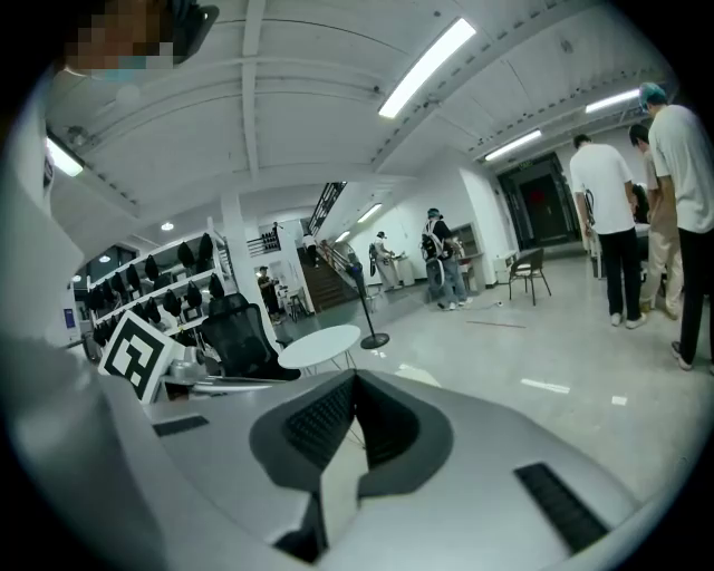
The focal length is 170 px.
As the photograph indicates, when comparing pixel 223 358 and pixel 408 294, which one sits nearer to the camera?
pixel 223 358

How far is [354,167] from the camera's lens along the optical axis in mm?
2606

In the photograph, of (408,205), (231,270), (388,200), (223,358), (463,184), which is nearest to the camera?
(223,358)

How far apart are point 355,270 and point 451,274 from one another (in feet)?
5.26

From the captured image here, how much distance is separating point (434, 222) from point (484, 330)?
1.68 metres

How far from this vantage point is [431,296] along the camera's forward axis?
10.793 feet

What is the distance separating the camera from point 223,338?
3.628 feet

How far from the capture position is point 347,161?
248.9 centimetres

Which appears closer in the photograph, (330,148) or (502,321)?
(502,321)

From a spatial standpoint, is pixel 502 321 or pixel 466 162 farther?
pixel 466 162

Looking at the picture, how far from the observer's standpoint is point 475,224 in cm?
269.7

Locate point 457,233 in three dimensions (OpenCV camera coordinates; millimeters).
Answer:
(1934, -1056, 3007)

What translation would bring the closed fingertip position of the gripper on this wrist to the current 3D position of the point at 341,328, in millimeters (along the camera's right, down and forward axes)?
(-122, 233, 1015)

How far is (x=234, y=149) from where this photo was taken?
4.666ft

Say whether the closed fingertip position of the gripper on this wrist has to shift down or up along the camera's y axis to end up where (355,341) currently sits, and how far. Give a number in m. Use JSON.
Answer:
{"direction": "down", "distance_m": 0.225}

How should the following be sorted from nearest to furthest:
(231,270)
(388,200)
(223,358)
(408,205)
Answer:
(223,358) < (231,270) < (408,205) < (388,200)

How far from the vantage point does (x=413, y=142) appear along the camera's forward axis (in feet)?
7.55

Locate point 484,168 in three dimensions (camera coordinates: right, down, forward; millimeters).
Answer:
(3136, -2985, 3172)

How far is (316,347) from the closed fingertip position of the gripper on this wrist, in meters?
0.87

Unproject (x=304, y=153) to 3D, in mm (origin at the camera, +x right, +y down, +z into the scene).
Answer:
(-822, -1927, 1991)

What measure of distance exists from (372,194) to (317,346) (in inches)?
167.28

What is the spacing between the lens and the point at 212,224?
1344 millimetres

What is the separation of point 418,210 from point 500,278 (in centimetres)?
233.9

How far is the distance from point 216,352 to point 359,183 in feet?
12.58

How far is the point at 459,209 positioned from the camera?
286.6 centimetres

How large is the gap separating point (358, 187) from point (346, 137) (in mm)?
1623

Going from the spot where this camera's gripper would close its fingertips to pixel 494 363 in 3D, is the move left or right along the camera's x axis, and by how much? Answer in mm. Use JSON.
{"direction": "right", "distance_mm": 1089}
